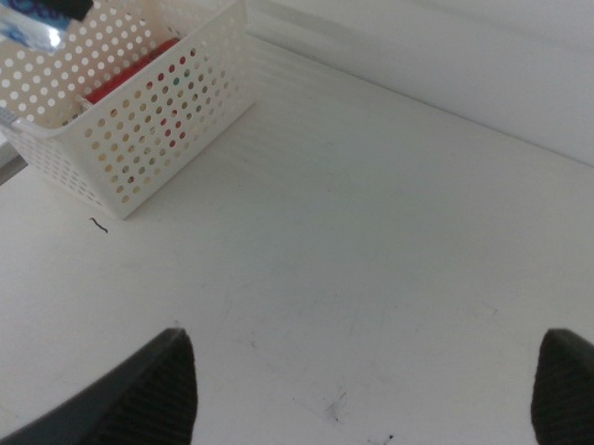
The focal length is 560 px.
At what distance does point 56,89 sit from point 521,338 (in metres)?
0.58

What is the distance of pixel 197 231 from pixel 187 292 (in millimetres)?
75

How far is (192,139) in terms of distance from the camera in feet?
2.13

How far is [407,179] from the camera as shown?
607mm

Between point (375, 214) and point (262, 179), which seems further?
point (262, 179)

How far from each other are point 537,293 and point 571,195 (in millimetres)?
131

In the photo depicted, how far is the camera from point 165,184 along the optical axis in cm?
64.3

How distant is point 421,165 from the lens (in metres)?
0.62

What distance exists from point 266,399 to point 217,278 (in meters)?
0.14

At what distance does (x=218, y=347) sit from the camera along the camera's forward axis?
1.651ft

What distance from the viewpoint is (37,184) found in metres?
0.67

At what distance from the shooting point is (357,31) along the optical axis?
679mm

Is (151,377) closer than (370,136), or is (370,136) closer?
(151,377)

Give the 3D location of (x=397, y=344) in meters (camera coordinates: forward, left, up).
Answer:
(0.485, -0.088, -0.107)

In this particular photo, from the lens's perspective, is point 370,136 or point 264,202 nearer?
point 264,202

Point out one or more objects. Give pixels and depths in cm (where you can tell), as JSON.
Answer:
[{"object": "dustbin", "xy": [124, 124], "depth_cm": 55.7}, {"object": "water bottle", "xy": [24, 19]}]

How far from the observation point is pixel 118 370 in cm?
9.9

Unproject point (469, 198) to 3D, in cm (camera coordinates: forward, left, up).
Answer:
(58.0, -18.2, 2.5)
